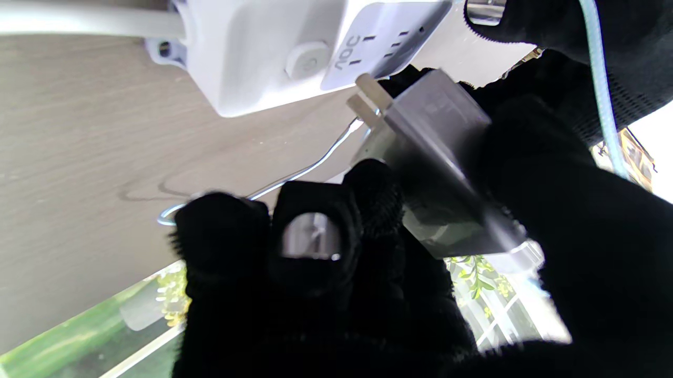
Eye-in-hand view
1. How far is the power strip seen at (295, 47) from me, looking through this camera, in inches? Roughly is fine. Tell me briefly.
From the viewpoint of this photo, the power strip seen at (295, 47) is 4 in away.
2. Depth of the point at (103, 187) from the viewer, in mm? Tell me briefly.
The camera is separated from the point at (103, 187) by 146 mm.
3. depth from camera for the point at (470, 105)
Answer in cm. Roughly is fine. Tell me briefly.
Measured from the camera, the point at (470, 105) is 10 cm away.
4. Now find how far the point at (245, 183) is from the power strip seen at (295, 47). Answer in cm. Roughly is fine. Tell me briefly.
Going straight from the power strip seen at (295, 47) to the point at (245, 183) covers 21 cm.
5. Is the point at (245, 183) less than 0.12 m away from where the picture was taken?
No.
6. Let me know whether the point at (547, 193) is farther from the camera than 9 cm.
No.
